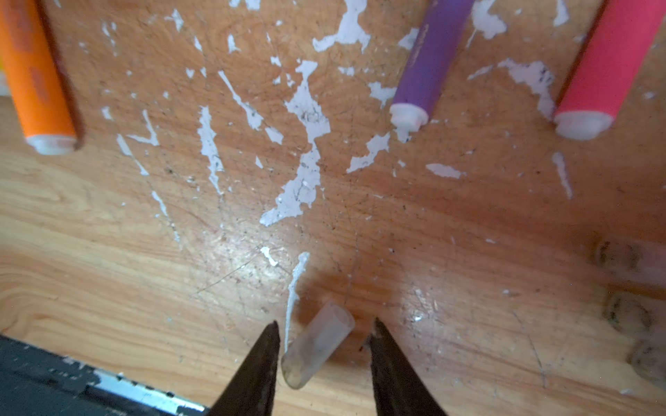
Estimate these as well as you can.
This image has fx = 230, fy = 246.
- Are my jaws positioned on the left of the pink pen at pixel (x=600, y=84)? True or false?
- true
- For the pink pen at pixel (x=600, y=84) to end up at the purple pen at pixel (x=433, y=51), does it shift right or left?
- left
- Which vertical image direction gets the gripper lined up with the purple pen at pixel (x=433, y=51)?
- up
